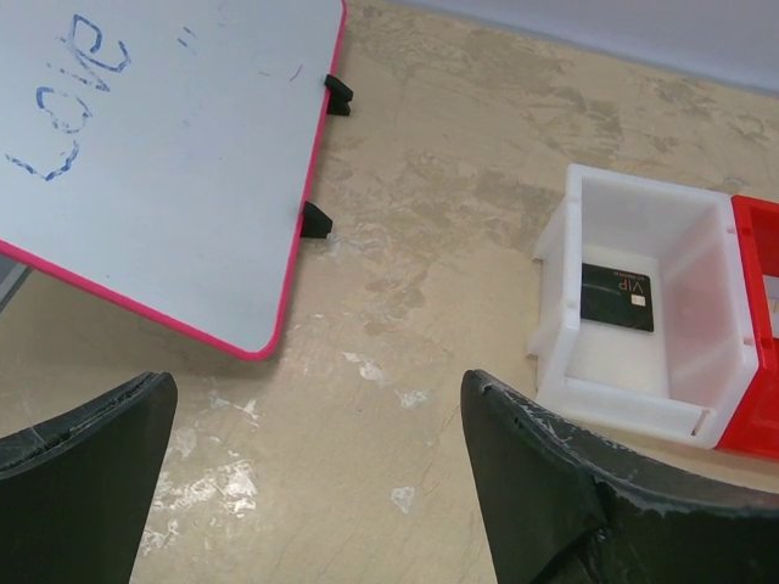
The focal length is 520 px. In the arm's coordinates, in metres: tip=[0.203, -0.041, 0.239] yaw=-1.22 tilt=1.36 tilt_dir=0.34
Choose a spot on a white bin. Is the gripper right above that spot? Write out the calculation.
White bin: at (673, 358)
Where the gripper would land: (317, 510)
Gap right in the picture ≈ 0.267 m
Gap up in the picture ≈ 0.105 m
Picture right, in the arm's axes = (cos(yaw), sin(yaw)) = (cos(-1.22), sin(-1.22)) = (0.344, -0.939)
Picture up, in the arm's axes = (-sin(yaw), cos(yaw)) = (0.939, 0.344)
Move = gap right * picture right + gap up * picture up = 0.267 * (0.344, -0.939) + 0.105 * (0.939, 0.344) = (0.190, -0.215) m
New position = tip + move = (0.203, -0.041) + (0.190, -0.215) = (0.393, -0.256) m
Length of the move = sqrt(0.190^2 + (-0.215)^2) = 0.287 m
Lined up (within 0.02 m)? 0.287 >= 0.02, so no
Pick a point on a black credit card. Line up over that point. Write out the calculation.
Black credit card: at (616, 291)
Where the gripper would land: (317, 510)
Gap right in the picture ≈ 0.242 m
Gap up in the picture ≈ 0.166 m
Picture right, in the arm's axes = (cos(yaw), sin(yaw)) = (cos(-1.22), sin(-1.22)) = (0.344, -0.939)
Picture up, in the arm's axes = (-sin(yaw), cos(yaw)) = (0.939, 0.344)
Move = gap right * picture right + gap up * picture up = 0.242 * (0.344, -0.939) + 0.166 * (0.939, 0.344) = (0.239, -0.170) m
New position = tip + move = (0.203, -0.041) + (0.239, -0.170) = (0.442, -0.211) m
Length of the move = sqrt(0.239^2 + (-0.170)^2) = 0.293 m
Lined up to begin with (within 0.02 m)? 0.293 >= 0.02, so no
